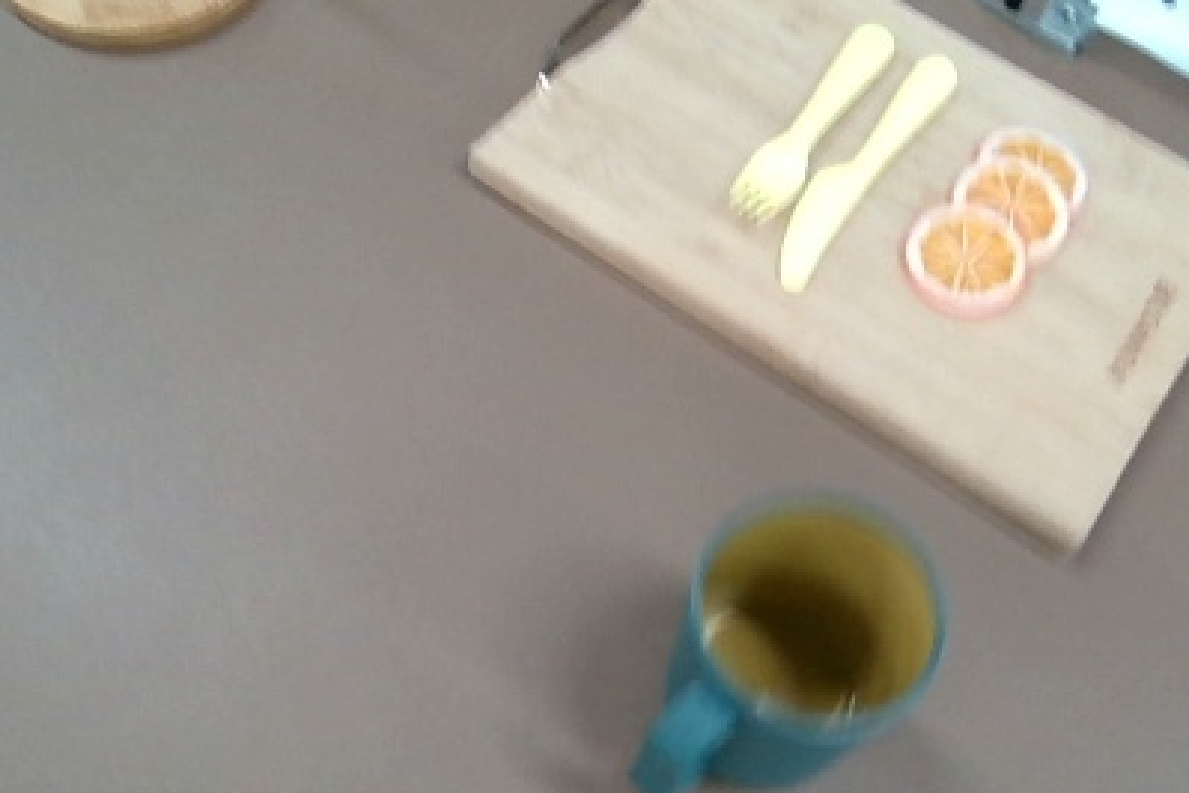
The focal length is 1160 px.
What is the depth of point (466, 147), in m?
0.56
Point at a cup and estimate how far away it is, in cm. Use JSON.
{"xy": [809, 645], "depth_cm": 45.0}
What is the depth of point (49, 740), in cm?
41.9
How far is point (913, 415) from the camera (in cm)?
50.5
